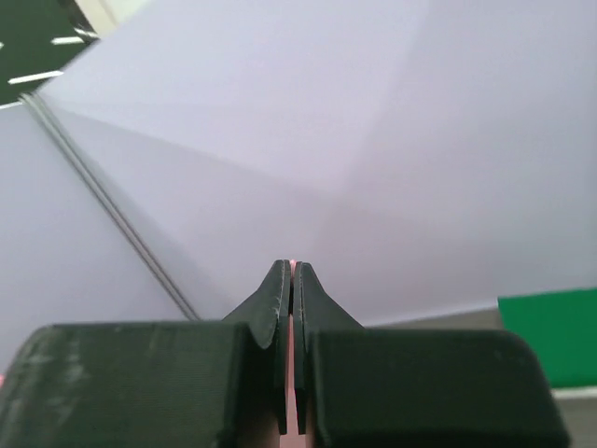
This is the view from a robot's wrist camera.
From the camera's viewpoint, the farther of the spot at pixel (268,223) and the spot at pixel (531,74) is the spot at pixel (268,223).
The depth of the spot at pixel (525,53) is 24.1 inches.
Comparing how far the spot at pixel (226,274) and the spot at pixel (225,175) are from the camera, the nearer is the spot at pixel (225,175).
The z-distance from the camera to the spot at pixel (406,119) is 28.4 inches.
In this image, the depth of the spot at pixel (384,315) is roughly 38.6 inches.
